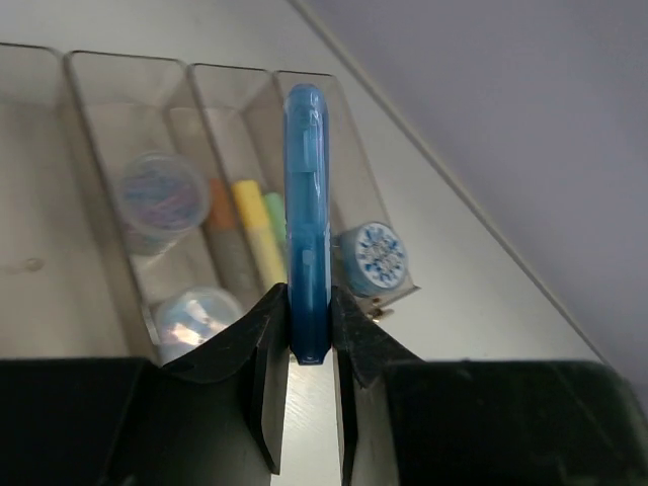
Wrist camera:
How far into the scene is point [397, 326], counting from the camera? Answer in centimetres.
about 43.4 cm
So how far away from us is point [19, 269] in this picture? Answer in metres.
about 0.241 m
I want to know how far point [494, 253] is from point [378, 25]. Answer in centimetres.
about 36.3 cm
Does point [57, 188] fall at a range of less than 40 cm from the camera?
yes
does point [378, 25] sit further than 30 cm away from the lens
yes
